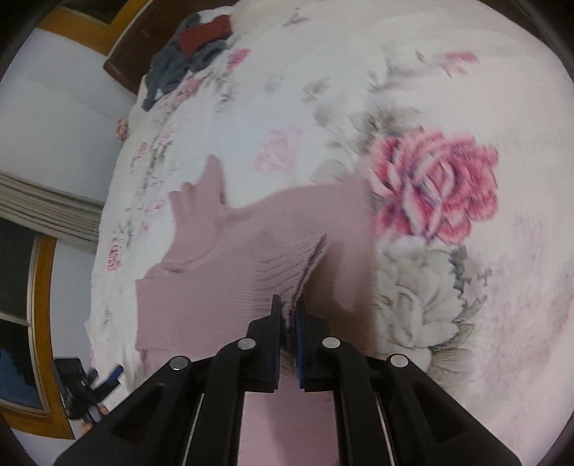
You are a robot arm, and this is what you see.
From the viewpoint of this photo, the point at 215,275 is 0.266 metres away.
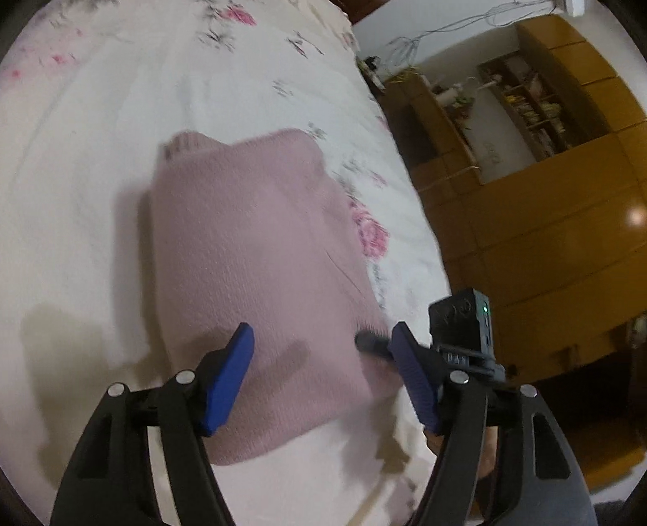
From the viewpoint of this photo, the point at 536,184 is 1.104 metres away.
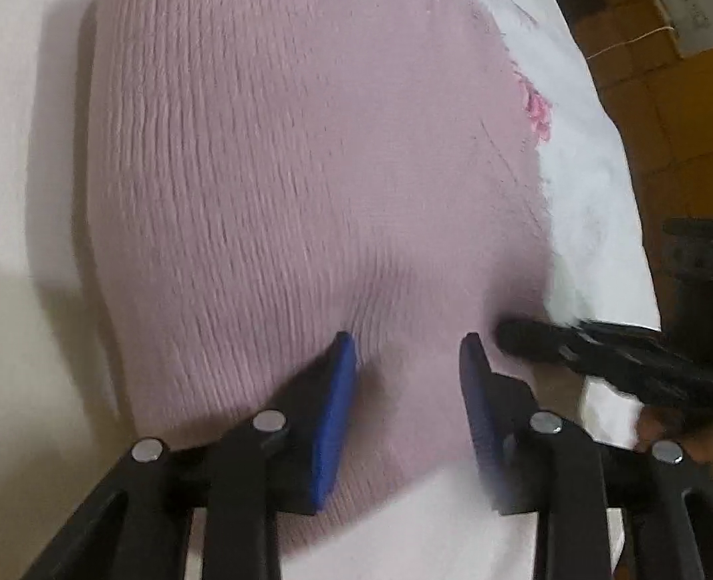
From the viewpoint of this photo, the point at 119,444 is 0.098 metres away.
